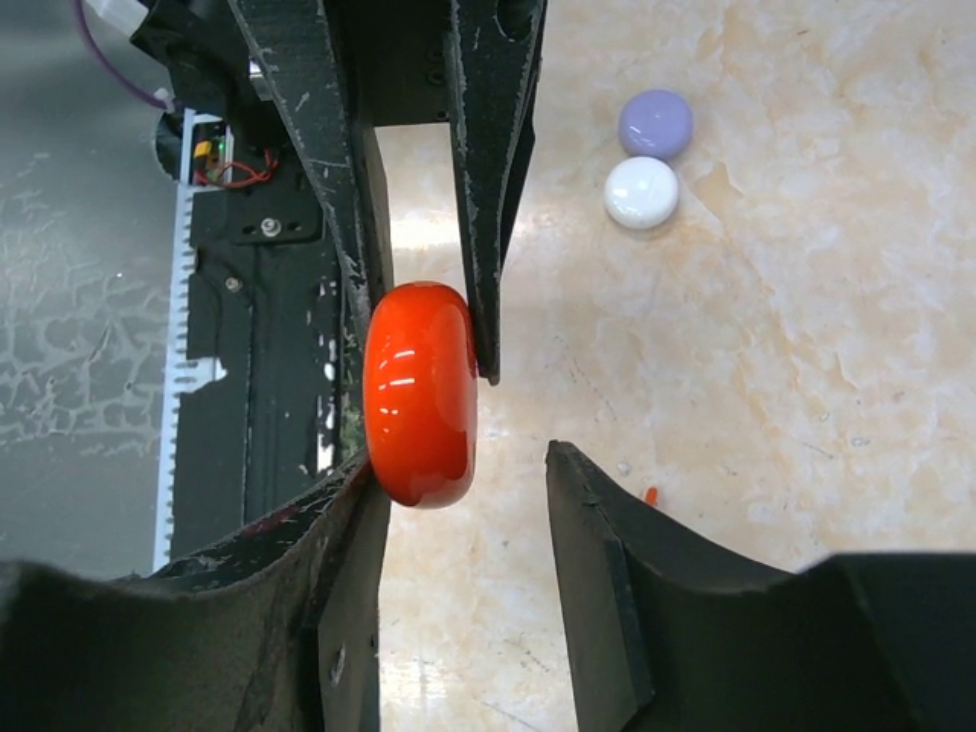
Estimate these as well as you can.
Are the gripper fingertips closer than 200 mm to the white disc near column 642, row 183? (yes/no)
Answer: no
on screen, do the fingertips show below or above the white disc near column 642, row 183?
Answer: below
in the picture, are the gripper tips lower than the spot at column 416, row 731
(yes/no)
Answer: no
